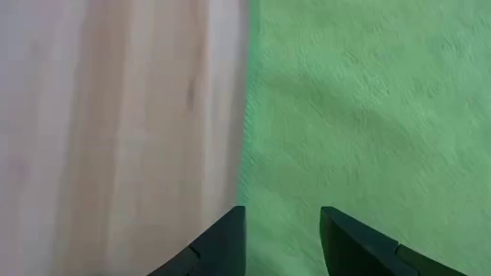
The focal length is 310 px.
gap fingertips the green towel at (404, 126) = 7.6 centimeters.
